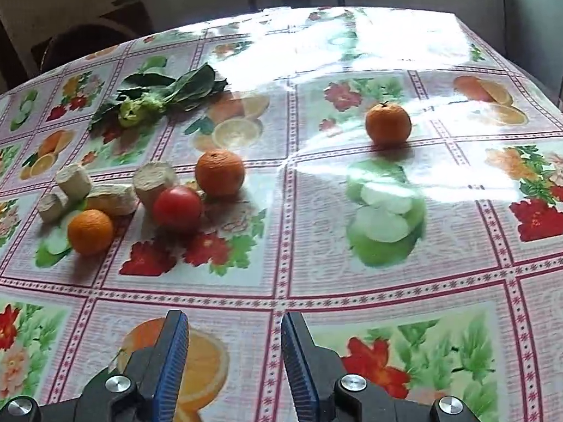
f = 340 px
### Taking error as where the robot ended minus where it should be, in image x increasing rightward: if it should be at the red tomato at <179, 209> but ended at the small orange at <91, 228>, is the error negative or positive?
negative

### Were the wrist camera rolled upside down about its lens axis, would the small orange at <91, 228> show up to the right or left of the red tomato at <179, 209>?
right

